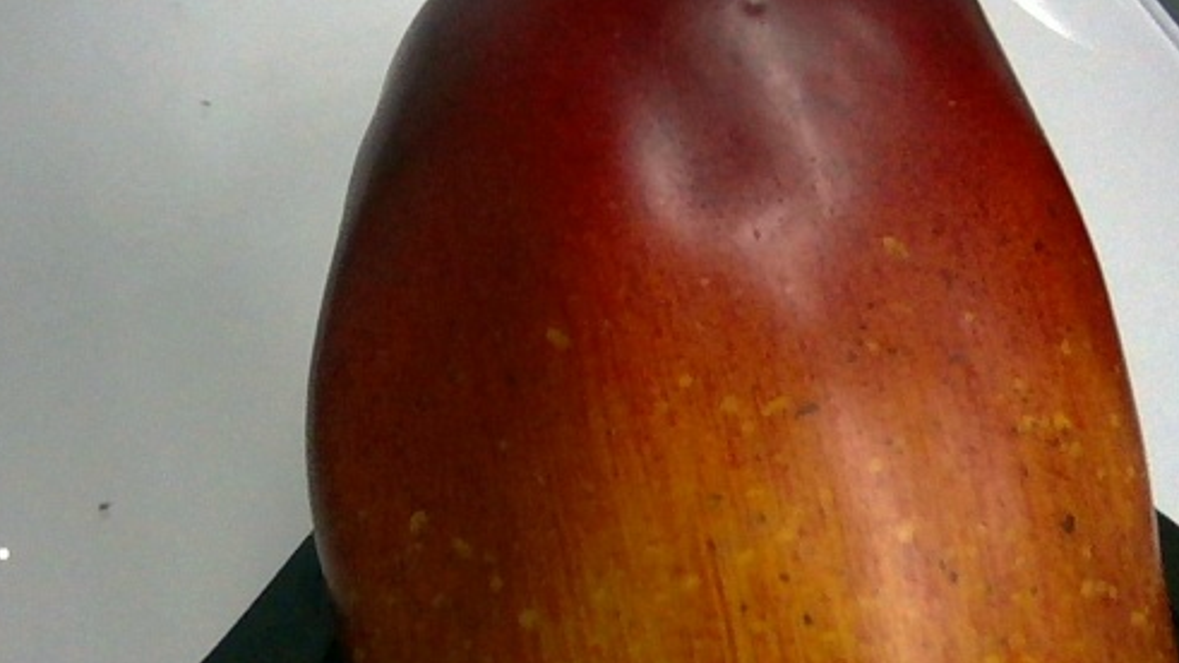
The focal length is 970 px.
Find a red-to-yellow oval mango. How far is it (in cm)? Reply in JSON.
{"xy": [728, 443], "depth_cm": 6.1}
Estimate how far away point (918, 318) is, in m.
0.064
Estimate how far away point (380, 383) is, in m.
0.068
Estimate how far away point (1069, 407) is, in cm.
6.0
